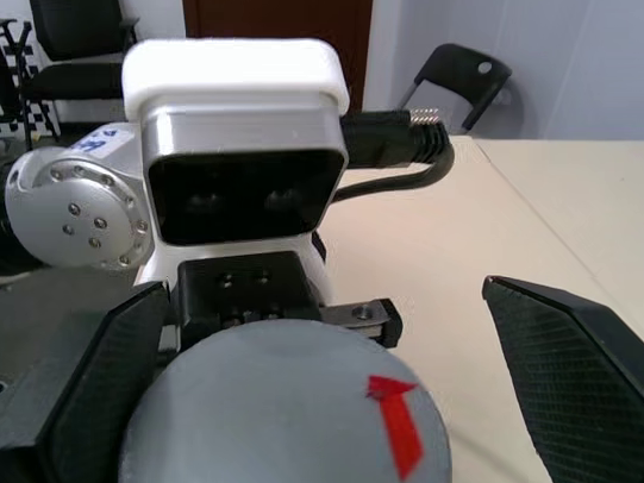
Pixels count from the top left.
Question: How far away does the lid at (287,449) sit from the point where this was shot?
Options: 27.7 cm | 10.2 cm | 6.2 cm | 16.8 cm
Answer: 6.2 cm

Question: Quick one: how much further out is the surface at (561,215) than the surface at (19,189)?
Options: 16.5 cm | 29.7 cm
Answer: 29.7 cm

Question: Depth of the surface at (257,356) from the viewer?
Options: 7.5 cm | 5.1 cm
Answer: 7.5 cm

Question: Depth reading at the surface at (242,267)?
Options: 12.6 cm | 22.9 cm | 6.9 cm | 41.7 cm
Answer: 12.6 cm

Question: I'd like the distance from the camera to the surface at (166,444).
Options: 3.0 cm | 0.7 cm | 1.4 cm | 6.2 cm
Answer: 6.2 cm

Question: What's the camera's distance to the surface at (512,314)?
Options: 9.4 cm | 19.5 cm
Answer: 9.4 cm

Question: Less than 10 cm between the lens and the surface at (413,430)?
Options: No | Yes
Answer: Yes

